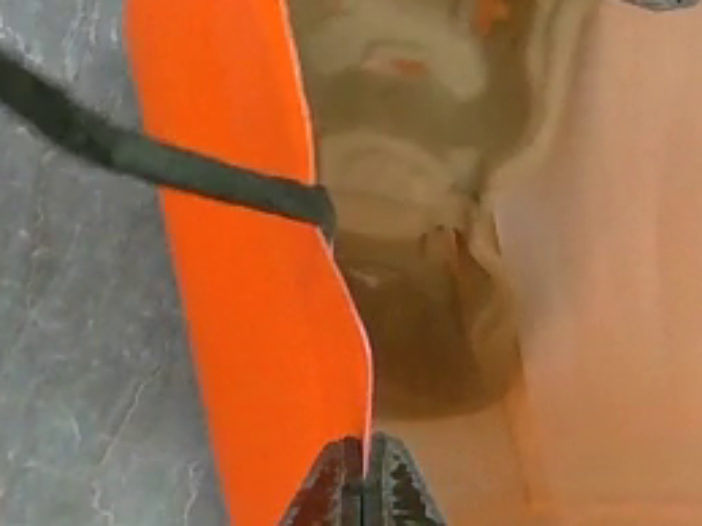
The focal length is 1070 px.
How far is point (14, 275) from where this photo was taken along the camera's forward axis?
39.7 cm

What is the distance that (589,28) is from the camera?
0.298 m

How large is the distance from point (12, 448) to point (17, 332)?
43mm

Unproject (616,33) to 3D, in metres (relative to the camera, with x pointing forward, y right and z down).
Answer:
(0.290, 0.072, -0.062)

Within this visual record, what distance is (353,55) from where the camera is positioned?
32.2 cm

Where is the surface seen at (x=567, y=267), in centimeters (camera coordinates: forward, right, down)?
(30.5, 6.2, 0.1)

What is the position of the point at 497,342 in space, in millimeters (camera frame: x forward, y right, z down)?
(325, 45, 25)

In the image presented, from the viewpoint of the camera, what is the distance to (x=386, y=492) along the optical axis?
0.121 metres

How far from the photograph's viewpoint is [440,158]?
0.328 meters

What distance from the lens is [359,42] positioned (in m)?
0.321

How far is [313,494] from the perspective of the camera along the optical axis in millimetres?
120

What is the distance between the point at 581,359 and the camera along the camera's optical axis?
11.83 inches

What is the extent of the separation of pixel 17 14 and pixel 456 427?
23.2cm

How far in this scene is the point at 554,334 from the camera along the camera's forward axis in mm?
312

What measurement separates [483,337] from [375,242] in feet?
0.145
